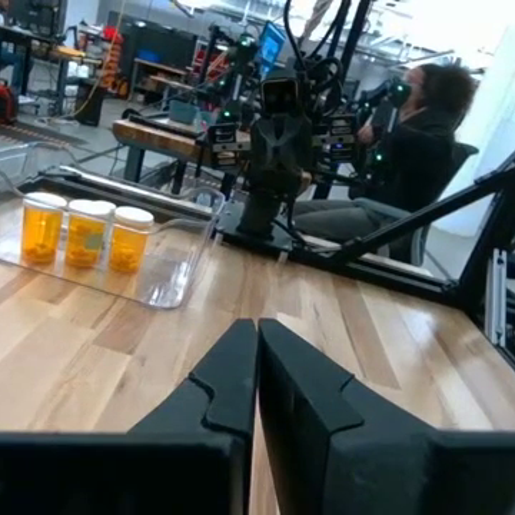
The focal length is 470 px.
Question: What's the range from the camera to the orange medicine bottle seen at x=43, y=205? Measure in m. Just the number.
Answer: 0.496

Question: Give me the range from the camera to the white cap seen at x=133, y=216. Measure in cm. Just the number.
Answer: 53.7

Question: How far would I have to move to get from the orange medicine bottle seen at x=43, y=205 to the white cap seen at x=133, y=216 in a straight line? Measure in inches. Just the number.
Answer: 3.9

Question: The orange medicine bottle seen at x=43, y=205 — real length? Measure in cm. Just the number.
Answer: 7.9

